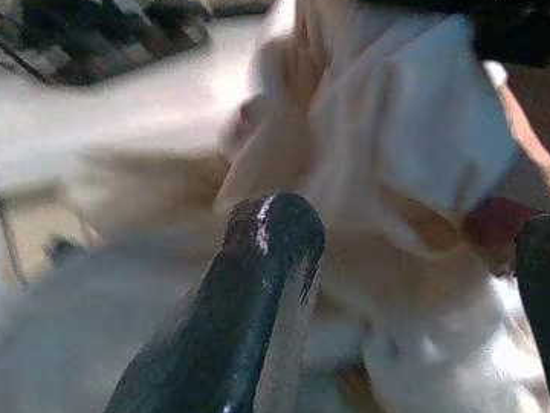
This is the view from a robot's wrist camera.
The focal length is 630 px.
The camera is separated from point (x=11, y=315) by 32 centimeters.
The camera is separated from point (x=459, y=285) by 27 centimeters.
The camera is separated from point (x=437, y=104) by 22 centimeters.
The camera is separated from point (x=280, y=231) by 9 centimeters.
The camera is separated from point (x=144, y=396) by 6 centimeters.
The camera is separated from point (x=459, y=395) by 28 centimeters.
